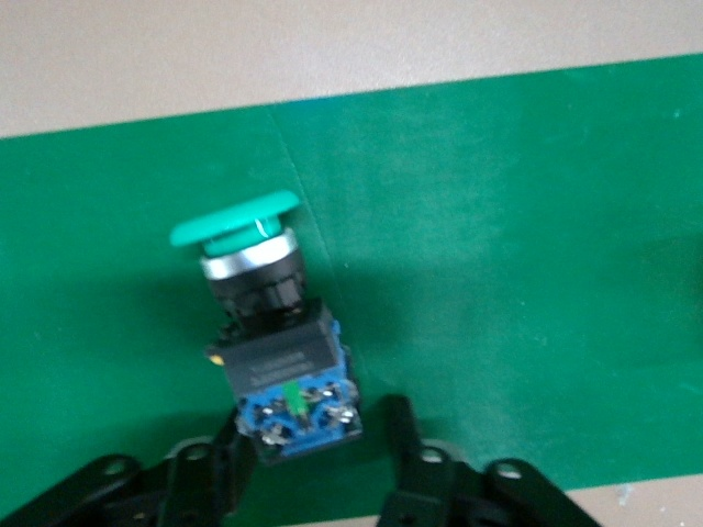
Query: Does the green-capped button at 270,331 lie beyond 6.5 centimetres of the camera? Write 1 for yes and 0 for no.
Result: 1
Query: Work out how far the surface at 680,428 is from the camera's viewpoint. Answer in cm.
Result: I'd estimate 15.3 centimetres.
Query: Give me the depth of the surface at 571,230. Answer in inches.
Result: Maybe 5.6 inches.
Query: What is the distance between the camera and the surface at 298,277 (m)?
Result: Estimated at 0.134 metres.
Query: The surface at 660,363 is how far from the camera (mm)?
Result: I'd estimate 150 millimetres.
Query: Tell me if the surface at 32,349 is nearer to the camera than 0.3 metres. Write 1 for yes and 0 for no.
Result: 1
